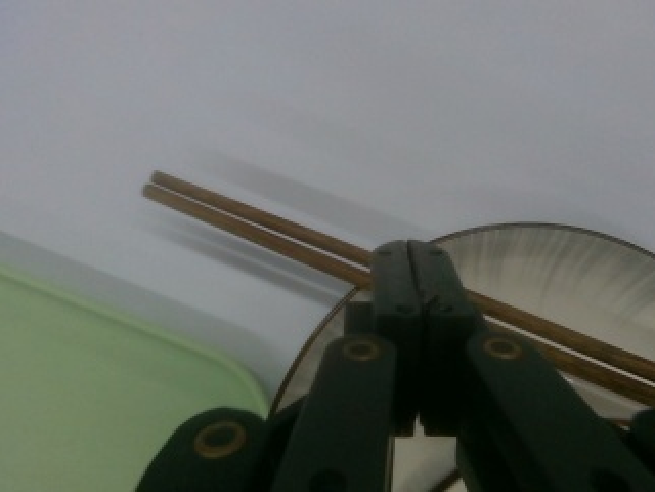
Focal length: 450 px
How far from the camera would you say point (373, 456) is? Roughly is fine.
5 centimetres.
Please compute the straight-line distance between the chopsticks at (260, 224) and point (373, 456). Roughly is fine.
13 centimetres.
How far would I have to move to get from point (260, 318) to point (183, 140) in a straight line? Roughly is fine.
8 centimetres.
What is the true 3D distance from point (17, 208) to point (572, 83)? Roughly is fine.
22 centimetres.
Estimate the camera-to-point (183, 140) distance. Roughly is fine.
18 centimetres.
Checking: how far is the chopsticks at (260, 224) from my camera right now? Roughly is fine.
17 centimetres.
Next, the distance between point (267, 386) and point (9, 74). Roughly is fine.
16 centimetres.
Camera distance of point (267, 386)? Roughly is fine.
16 centimetres.
